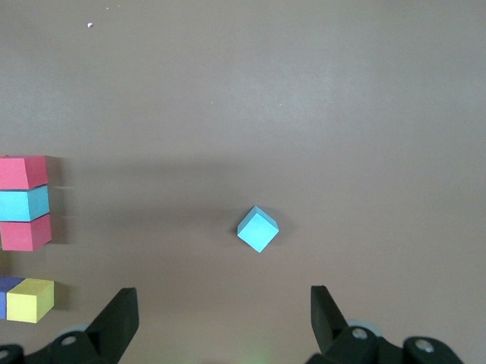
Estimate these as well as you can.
If something is placed just left of the pink block at (20, 236) in the picture, is it on the side of the pink block at (20, 236) that faces the light blue block at (257, 229)?
no
To tow the yellow block at (31, 299) closer to the centre of the photo, which side of it should the rope be tied to, right or left?
right
After a quarter turn to the left, which edge would the yellow block at (31, 299) be closer to, the bottom or top?
bottom
An arrow drawn on the photo from the light blue block at (257, 229) to the pink block at (20, 236) points which way horizontally, left or right?
left
